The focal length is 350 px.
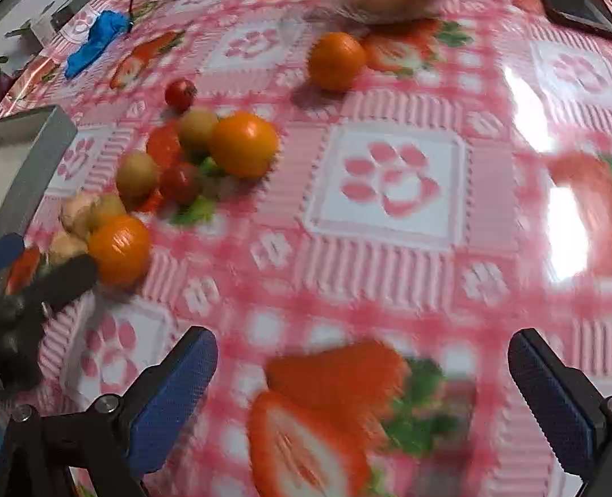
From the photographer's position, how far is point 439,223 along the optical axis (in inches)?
5.88

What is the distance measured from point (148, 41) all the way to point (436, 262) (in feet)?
1.170

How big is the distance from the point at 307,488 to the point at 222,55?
28.7 centimetres

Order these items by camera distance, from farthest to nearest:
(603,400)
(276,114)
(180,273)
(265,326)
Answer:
(276,114) → (180,273) → (265,326) → (603,400)

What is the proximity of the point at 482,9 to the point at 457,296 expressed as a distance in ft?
0.809

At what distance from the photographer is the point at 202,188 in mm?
189

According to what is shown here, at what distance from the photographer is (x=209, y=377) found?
10.8 cm

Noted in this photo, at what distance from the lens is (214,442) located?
0.429 ft

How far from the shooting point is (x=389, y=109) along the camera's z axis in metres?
0.183

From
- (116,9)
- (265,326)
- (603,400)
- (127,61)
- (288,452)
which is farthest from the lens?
(116,9)

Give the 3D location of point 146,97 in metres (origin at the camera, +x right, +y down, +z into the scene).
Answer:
(-0.134, -0.119, 0.246)

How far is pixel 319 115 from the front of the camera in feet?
0.631

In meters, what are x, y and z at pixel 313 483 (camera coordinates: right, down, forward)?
(-0.001, 0.092, 0.116)

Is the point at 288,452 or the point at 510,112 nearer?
the point at 288,452

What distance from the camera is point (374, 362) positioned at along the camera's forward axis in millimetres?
131

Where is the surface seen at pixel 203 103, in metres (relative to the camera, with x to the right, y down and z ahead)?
(-0.074, -0.099, 0.223)

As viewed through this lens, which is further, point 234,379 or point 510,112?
point 510,112

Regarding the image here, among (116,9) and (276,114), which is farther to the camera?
(116,9)

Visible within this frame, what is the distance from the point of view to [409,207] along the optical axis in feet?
0.510

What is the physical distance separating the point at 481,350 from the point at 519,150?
107 millimetres

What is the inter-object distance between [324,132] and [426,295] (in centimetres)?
10.4

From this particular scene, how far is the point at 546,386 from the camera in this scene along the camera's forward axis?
7.2 cm

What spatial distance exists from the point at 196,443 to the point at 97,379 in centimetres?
6.9
